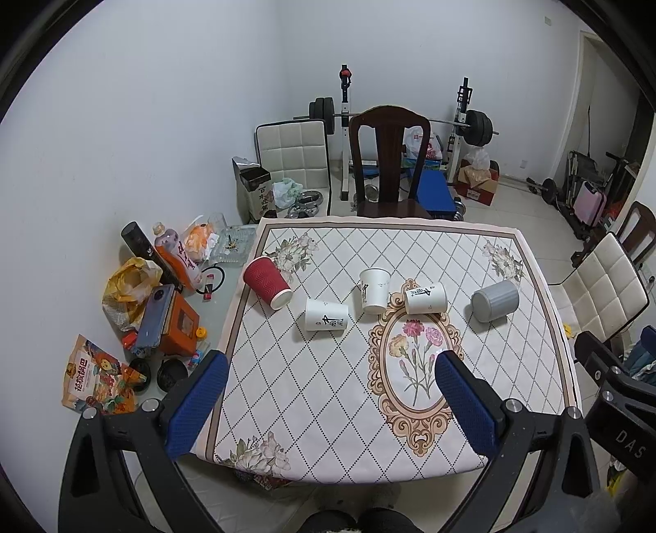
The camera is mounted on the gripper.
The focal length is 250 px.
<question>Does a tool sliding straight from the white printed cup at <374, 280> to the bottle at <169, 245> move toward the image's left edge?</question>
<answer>Yes</answer>
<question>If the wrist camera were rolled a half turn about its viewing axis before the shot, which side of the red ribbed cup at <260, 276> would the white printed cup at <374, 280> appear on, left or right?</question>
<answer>Left</answer>
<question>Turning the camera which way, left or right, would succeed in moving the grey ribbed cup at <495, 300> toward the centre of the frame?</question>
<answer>Right</answer>
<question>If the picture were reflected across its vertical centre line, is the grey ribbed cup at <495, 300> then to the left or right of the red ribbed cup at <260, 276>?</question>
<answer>Left</answer>
